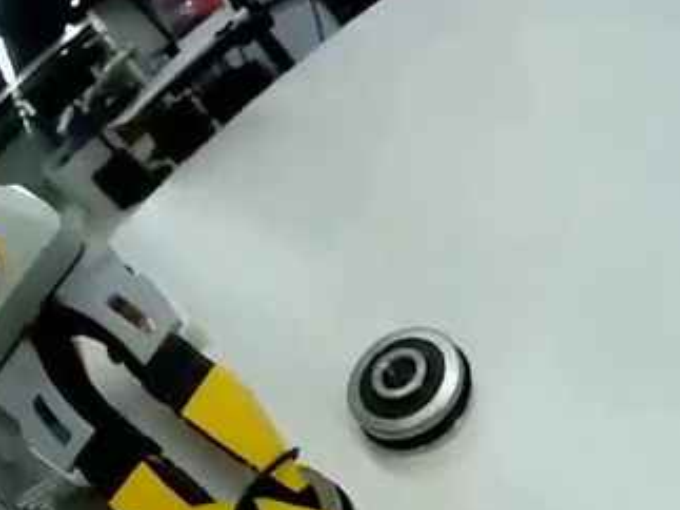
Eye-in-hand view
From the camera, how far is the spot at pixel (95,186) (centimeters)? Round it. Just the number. 341
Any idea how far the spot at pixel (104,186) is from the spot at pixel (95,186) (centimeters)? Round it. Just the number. 8
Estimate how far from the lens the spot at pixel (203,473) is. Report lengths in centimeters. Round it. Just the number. 18
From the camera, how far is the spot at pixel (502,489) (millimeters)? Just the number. 118
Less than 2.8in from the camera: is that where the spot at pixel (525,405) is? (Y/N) N
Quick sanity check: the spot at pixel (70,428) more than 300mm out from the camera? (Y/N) N
